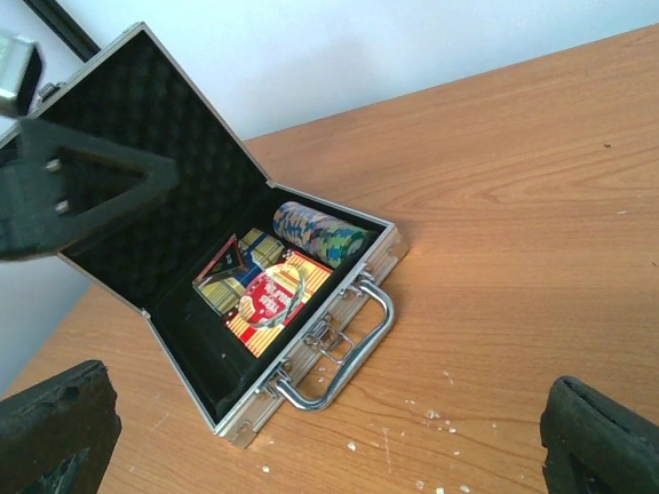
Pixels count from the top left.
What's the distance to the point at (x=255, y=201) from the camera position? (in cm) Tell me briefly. It's 51.2 centimetres away.
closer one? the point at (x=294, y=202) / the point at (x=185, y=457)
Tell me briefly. The point at (x=185, y=457) is nearer the lens.
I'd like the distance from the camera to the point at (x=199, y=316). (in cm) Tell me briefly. Roughly 44.0 centimetres from the viewpoint.
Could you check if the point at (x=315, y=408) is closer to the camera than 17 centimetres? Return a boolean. False
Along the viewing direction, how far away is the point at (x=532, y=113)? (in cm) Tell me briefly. Looks like 40.6 centimetres.
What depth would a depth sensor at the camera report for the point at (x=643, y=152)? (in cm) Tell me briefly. Estimated at 31.4 centimetres.
